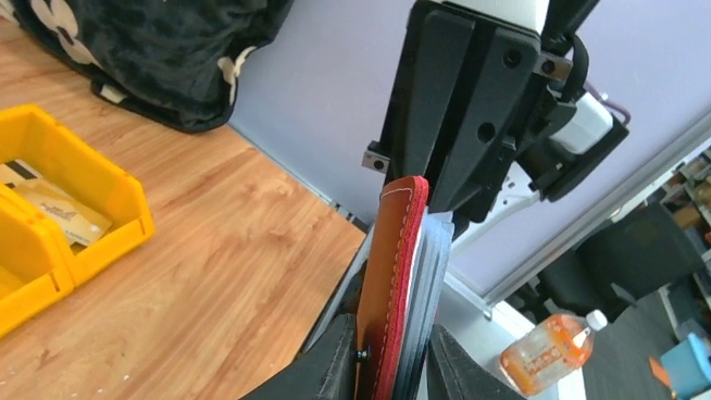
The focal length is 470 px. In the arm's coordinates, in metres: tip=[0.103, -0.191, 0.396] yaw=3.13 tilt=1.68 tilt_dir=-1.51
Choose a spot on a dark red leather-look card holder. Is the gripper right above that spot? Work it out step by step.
Dark red leather-look card holder: pixel (403, 198)
Spot straight below the gripper: below the picture
Offset right in the picture ≈ -0.022 m
Offset up in the picture ≈ 0.008 m
Picture right, in the arm's axes = (cos(yaw), sin(yaw)) = (cos(3.13), sin(3.13)) = (-1.000, 0.012)
Picture up, in the arm's axes = (-sin(yaw), cos(yaw)) = (-0.012, -1.000)
Move = offset right × picture right + offset up × picture up = -0.022 × (-1.000, 0.012) + 0.008 × (-0.012, -1.000) = (0.022, -0.008) m
Goal = tip + move = (0.103, -0.191) + (0.022, -0.008) = (0.125, -0.199) m
Length of the move = √(0.022² + (-0.008)²) = 0.023 m
Lined up (within 0.02 m)? 0.023 ≥ 0.02, so no
